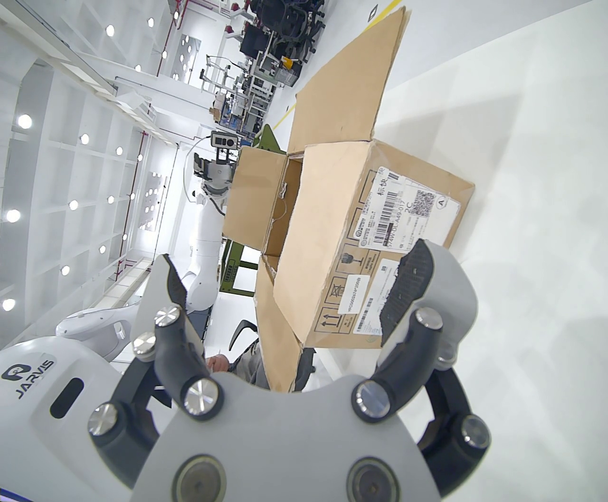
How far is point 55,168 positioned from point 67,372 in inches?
226.49

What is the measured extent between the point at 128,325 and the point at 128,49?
6.820m

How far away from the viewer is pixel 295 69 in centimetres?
393.9

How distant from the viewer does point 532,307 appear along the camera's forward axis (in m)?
0.189

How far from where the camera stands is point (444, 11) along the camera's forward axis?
1.152 metres

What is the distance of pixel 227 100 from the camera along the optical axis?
5.398 m

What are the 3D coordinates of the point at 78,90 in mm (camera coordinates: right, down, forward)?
(-4200, -2939, 4051)

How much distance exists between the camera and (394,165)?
21.8 cm

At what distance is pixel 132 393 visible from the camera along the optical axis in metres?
0.064

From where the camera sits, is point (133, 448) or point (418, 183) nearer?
point (133, 448)

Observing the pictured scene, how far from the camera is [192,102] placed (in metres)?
5.244

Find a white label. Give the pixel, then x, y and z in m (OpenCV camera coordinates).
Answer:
(409, 209), at (0.125, -0.034, 0.242)

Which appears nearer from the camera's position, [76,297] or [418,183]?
[418,183]

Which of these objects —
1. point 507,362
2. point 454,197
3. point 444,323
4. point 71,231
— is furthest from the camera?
point 71,231

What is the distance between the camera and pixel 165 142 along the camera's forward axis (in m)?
6.382

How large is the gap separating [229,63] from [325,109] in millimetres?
6829

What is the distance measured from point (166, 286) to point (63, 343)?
0.490 metres

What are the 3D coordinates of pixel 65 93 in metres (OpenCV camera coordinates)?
(-4.214, -2.731, 3.798)
